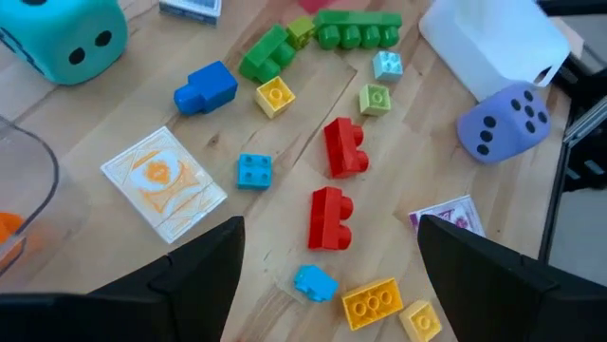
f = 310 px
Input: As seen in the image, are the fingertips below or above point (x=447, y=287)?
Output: Above
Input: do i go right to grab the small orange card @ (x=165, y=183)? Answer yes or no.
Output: No
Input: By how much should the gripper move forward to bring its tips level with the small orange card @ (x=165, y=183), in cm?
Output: 16.0
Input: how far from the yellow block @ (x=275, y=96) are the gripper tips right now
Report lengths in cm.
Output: 25.9
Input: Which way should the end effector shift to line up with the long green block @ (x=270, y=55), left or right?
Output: left
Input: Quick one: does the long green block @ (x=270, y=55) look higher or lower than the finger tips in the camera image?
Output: Higher
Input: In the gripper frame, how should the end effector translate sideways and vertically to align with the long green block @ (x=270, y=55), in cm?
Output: left: 5.1 / up: 6.3
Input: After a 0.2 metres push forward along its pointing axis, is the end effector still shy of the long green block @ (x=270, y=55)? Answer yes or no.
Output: Yes
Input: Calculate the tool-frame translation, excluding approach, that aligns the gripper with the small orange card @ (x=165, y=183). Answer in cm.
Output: left: 13.8 / down: 4.7
